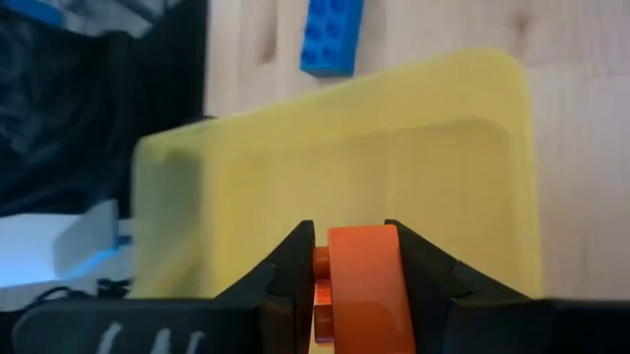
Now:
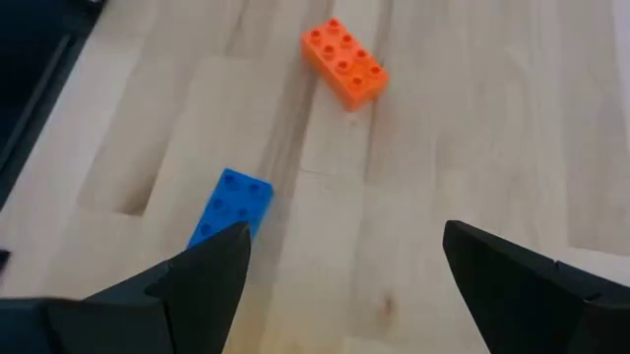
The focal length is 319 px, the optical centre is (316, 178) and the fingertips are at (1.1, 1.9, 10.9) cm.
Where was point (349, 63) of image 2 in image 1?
out of view
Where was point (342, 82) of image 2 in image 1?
out of view
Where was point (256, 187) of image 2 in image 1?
out of view
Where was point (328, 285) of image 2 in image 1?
[441, 40]
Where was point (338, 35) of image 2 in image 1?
out of view
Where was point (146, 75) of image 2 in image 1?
out of view
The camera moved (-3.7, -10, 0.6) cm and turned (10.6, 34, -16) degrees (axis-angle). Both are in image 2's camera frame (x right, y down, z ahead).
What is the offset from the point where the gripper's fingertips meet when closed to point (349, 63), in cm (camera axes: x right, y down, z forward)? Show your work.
In image 1: out of view, so can't triangulate
Estimated depth ≈ 22.0 cm
Right of the camera = (x - centre x) × depth / focal length = (349 - 316) × 22.0 / 319 = 2.3 cm
Down from the camera = (y - centre y) × depth / focal length = (63 - 178) × 22.0 / 319 = -7.9 cm
Offset = (right, down, depth) - fingertips = (2.3, -7.9, 22.0) - (1.1, 1.9, 10.9) = (1.2, -9.8, 11.1) cm
Would closing now pinch that exact spot? no
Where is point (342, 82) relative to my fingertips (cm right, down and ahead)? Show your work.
In image 1: out of view, so can't triangulate
Estimated depth ≈ 21.8 cm
Right of the camera = (x - centre x) × depth / focal length = (342 - 316) × 21.8 / 319 = 1.8 cm
Down from the camera = (y - centre y) × depth / focal length = (82 - 178) × 21.8 / 319 = -6.6 cm
Offset = (right, down, depth) - fingertips = (1.8, -6.6, 21.8) - (1.1, 1.9, 10.9) = (0.7, -8.5, 10.9) cm
Would closing now pinch that exact spot? no
